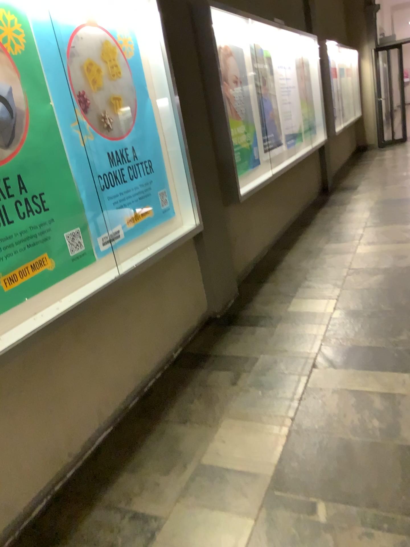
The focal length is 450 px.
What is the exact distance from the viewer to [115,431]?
2365 millimetres

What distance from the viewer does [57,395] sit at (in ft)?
6.68

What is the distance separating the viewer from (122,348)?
248 centimetres

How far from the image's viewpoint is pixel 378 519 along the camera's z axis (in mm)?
1579

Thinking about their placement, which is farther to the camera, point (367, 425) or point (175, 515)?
point (367, 425)

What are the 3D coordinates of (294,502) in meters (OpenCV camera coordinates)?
(0.34, 0.89, 1.71)

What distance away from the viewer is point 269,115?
4.73 metres

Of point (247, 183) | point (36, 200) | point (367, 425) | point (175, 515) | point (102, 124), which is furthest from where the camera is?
point (247, 183)

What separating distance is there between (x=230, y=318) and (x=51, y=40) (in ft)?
7.00

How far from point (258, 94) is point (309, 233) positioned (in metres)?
1.56

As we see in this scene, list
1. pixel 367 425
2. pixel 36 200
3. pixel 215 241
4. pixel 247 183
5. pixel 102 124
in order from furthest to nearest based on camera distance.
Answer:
1. pixel 247 183
2. pixel 215 241
3. pixel 102 124
4. pixel 367 425
5. pixel 36 200

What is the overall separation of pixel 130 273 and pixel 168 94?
1.21m

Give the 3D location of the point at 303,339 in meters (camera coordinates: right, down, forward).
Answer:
(0.63, 0.46, 2.88)

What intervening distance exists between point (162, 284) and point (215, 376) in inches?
25.8

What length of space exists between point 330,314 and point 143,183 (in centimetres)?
157

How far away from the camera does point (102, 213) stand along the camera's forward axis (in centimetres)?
232

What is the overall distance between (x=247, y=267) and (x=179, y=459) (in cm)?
232

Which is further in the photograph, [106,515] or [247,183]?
[247,183]

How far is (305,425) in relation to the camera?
2.12 m

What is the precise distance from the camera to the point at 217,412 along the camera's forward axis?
2.33 meters

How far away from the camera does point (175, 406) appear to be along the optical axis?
246 cm

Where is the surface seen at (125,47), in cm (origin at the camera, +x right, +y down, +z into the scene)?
(-43, -122, 250)

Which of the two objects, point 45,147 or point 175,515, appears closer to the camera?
point 175,515
